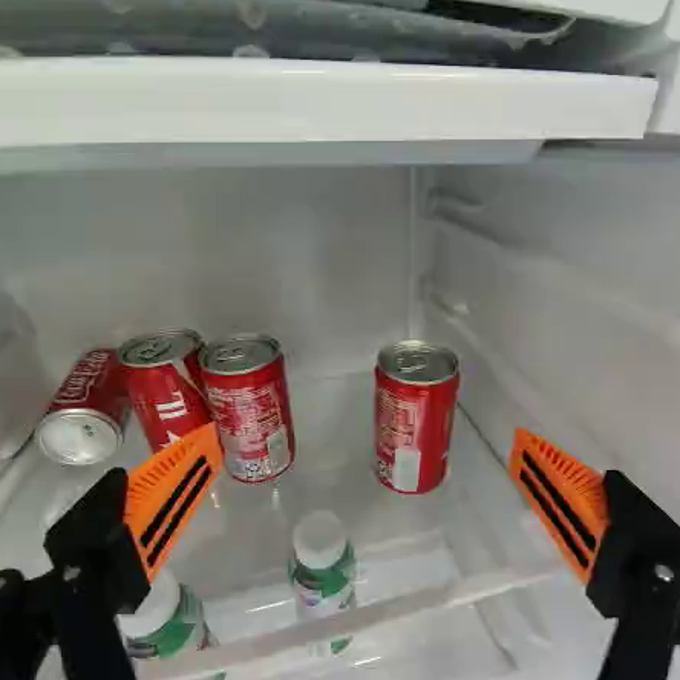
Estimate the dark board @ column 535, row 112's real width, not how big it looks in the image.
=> I can't answer that: there isn't a dark board in the photo.
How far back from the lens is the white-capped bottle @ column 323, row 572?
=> 27.4 cm
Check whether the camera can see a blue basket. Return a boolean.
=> false
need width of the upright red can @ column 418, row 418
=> 5.4 cm
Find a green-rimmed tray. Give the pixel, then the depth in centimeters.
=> The camera can't see the green-rimmed tray from here.
